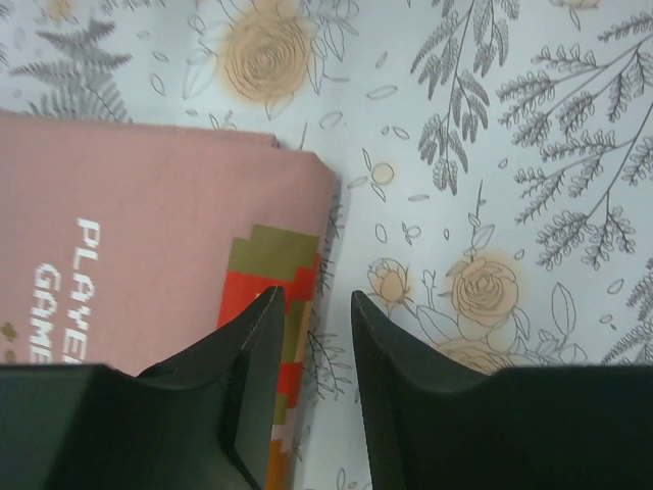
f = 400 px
* **depth to the point at (x=107, y=307) (cm):** 18.4
* **viewer distance to the point at (x=645, y=203) (cm):** 15.0
* **camera range to the point at (x=110, y=377) (cm):** 3.4
* **the point at (x=270, y=203) to the point at (x=107, y=307) dist (cm):** 9.3
